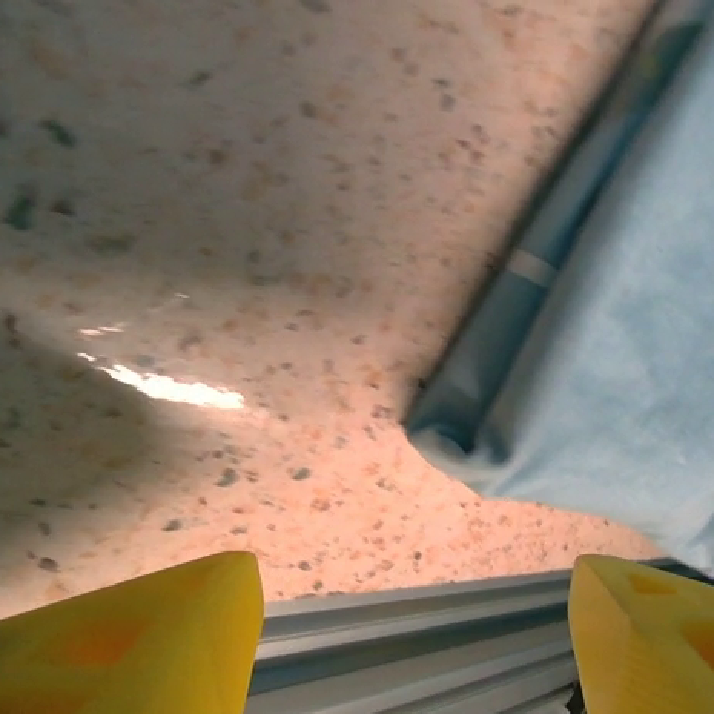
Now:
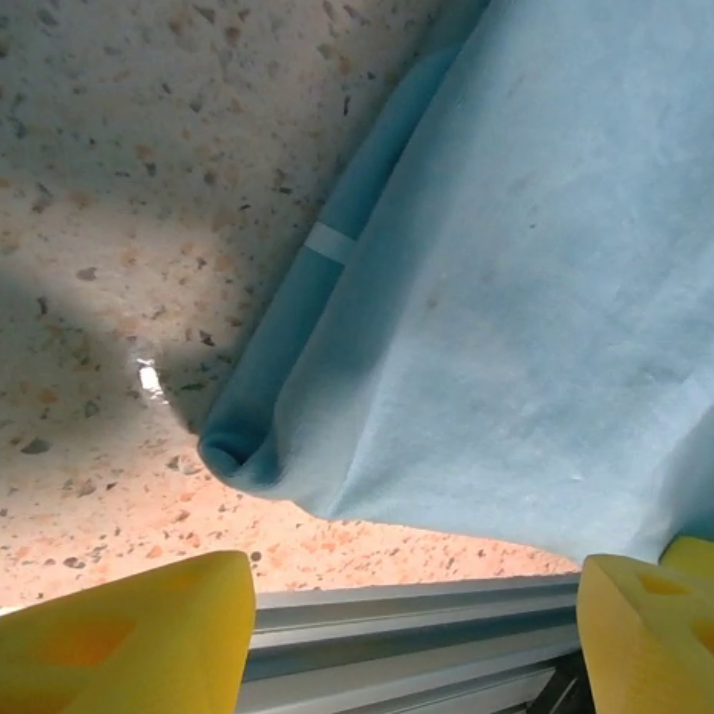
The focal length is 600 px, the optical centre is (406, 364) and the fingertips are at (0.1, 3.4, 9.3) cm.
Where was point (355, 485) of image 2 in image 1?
[518, 469]
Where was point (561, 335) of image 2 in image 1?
[672, 339]
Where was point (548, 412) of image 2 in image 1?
[662, 404]
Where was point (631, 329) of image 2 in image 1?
out of view
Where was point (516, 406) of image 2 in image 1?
[638, 399]
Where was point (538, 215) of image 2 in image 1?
[664, 241]
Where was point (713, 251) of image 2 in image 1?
out of view
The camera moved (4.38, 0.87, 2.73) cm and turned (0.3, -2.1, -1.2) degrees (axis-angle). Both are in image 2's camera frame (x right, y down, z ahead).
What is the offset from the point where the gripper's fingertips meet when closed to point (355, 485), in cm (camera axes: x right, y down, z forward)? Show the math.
Match in image 1: (518, 469)
Lens distortion: small
With the camera's turn undone = (518, 469) rotated by (-0.3, 2.1, 1.2) degrees = (539, 476)
Shift in x = 539 - 355 = 184 px
Pixels from centre = 539 - 406 = 133 px
Depth = (focal length * move right - pixels from centre * move ahead) / shift = (600 * 4.38 - 133 * 2.73) / 184 = (2628 - 363.09) / 184 = 2264.91 / 184 = 12.3 cm
Right of the camera = (x - centre x) * depth / focal length = (355 - 406) * 12.3 / 600 = -1.0 cm
Down from the camera = (y - centre y) * depth / focal length = (485 - 364) * 12.3 / 600 = 2.5 cm
From the fingertips = (right, down, depth) - fingertips = (-1.0, 2.5, 12.3) - (0.1, 3.4, 9.3) = (-1.1, -0.9, 3.0) cm
Is that point where the fingertips would close? no
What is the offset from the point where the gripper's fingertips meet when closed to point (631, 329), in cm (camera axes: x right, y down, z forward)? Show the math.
Match in image 1: out of view, so can't triangulate
Depth ≈ 15.8 cm
Right of the camera = (x - centre x) * depth / focal length = (631 - 406) * 15.8 / 600 = 5.9 cm
Down from the camera = (y - centre y) * depth / focal length = (329 - 364) * 15.8 / 600 = -0.9 cm
From the fingertips = (right, down, depth) - fingertips = (5.9, -0.9, 15.8) - (0.1, 3.4, 9.3) = (5.8, -4.3, 6.5) cm
Is that point where the fingertips would close? no
